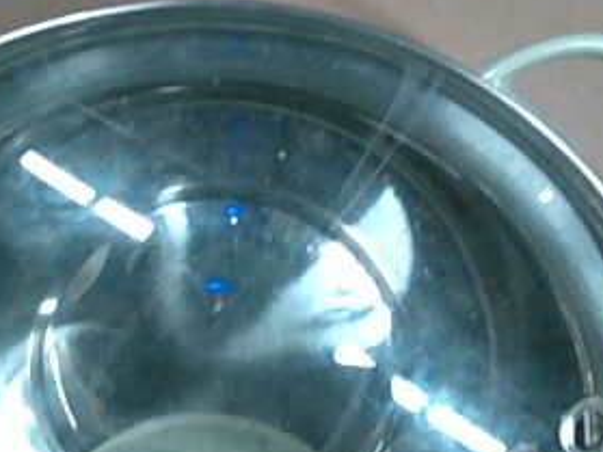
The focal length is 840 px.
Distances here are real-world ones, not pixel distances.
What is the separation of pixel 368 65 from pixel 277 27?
22mm

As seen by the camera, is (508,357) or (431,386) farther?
(431,386)

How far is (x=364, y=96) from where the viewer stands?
0.19m

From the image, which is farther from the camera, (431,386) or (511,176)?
(431,386)

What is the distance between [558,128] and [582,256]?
0.15 metres

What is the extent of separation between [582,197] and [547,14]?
155mm

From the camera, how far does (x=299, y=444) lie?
172mm

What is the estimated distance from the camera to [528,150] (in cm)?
18.8

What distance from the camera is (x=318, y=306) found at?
11.63 inches

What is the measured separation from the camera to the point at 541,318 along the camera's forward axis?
0.21m

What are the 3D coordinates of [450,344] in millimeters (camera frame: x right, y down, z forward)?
(45, 36, 258)

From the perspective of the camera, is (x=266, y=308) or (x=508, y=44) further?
(x=508, y=44)

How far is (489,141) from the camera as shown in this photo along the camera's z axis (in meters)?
0.19

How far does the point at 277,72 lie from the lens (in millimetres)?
190

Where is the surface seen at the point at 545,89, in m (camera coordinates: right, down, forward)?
(0.093, -0.052, 0.325)

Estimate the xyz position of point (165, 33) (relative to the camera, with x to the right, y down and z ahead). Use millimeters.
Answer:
(-30, -42, 181)

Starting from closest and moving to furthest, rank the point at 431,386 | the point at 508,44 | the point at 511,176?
1. the point at 511,176
2. the point at 431,386
3. the point at 508,44

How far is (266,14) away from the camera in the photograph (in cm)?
17.8

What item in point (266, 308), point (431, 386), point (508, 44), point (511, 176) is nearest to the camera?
point (511, 176)

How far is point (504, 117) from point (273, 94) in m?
0.05

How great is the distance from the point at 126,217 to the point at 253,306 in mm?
55

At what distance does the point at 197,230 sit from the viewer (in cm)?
28.6

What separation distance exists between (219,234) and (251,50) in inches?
4.38
